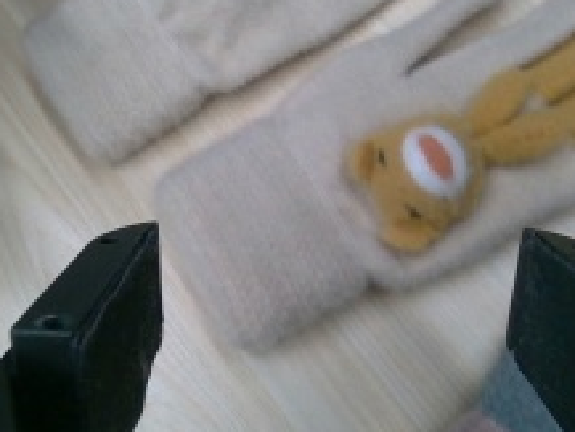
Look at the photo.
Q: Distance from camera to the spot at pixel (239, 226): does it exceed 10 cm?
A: yes
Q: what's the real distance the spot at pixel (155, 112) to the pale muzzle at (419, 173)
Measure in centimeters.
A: roughly 10.4 cm
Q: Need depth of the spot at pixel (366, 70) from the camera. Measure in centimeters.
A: 21.4 cm or so.
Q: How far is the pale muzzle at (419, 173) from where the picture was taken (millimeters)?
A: That's 179 mm.
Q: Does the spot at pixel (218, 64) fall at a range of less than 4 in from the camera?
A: no
